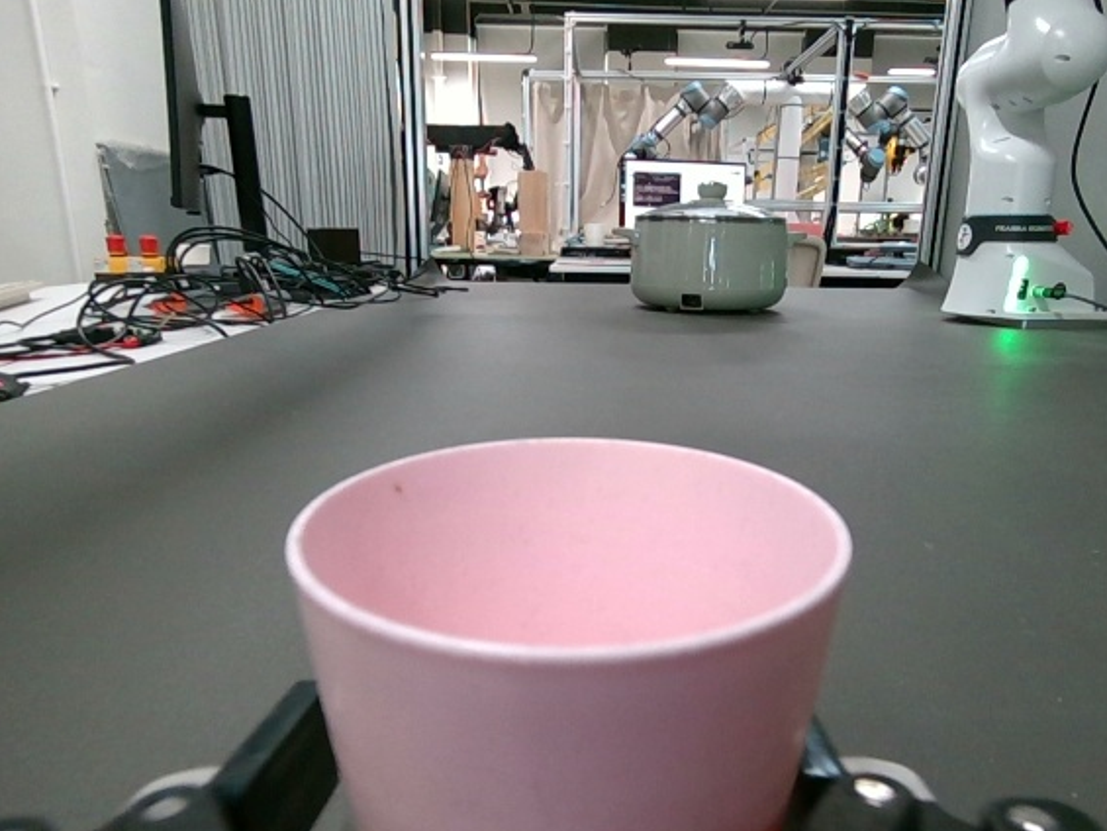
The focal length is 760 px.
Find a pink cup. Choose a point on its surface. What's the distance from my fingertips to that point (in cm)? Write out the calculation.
Where the fingertips would meet: at (552, 732), depth ~ 16.4 cm
Pink cup: at (569, 634), depth ~ 15.2 cm
Forward = object depth - fingertip depth = 15.2 - 16.4 = -1.2 cm
Right of the fingertips ~ 0.4 cm
Down from the fingertips ~ -2.4 cm
Total distance = sqrt(forward**2 + right**2 + down**2) = sqrt((-1.2)**2 + 0.4**2 + (-2.4)**2) = 2.7 cm
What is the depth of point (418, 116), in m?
1.648
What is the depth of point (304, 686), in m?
0.148
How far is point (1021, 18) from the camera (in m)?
0.966
